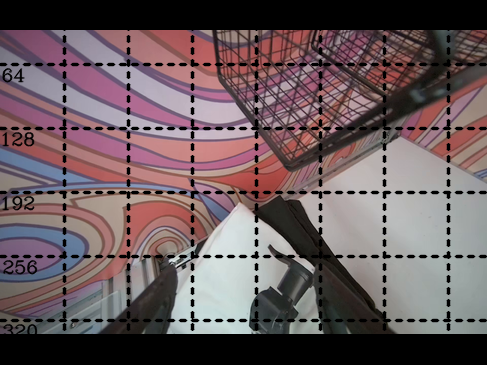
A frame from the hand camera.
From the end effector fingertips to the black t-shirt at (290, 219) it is 9.4 inches.
